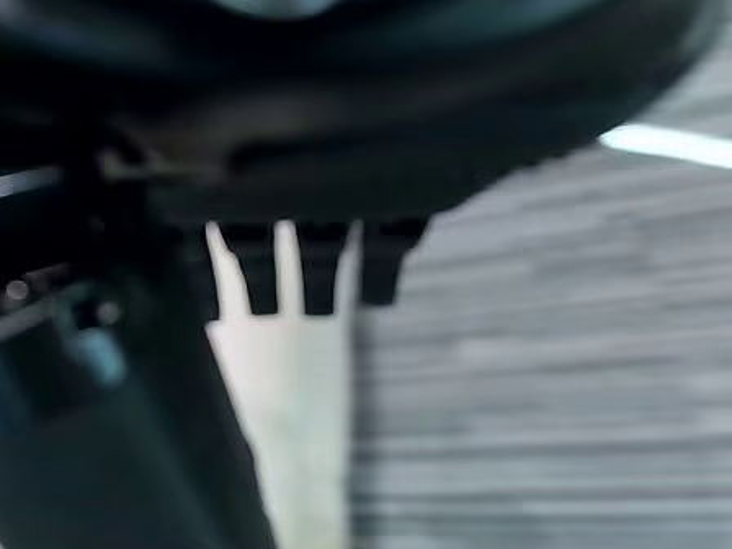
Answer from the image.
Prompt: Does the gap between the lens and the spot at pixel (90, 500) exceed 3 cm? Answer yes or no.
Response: yes

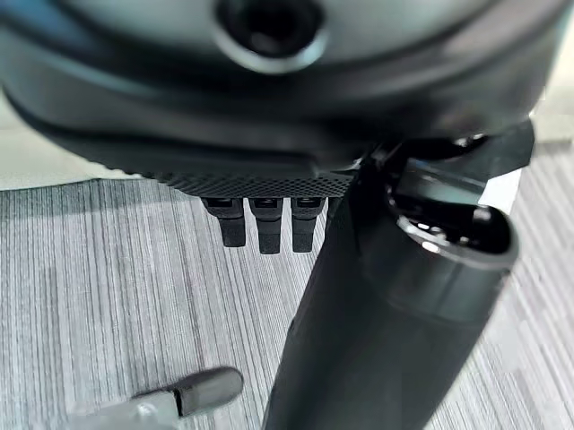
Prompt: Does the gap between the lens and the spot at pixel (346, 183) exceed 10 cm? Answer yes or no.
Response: no

